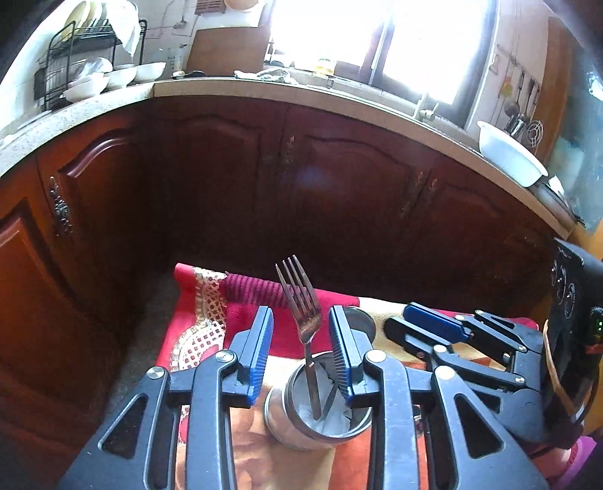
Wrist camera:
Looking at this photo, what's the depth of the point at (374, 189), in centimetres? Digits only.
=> 60
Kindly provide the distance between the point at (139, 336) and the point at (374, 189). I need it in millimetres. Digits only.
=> 913
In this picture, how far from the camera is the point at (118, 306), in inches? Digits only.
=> 22
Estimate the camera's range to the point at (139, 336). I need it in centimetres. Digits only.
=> 64
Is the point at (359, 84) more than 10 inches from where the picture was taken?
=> Yes
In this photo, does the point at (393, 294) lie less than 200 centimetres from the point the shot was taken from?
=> Yes
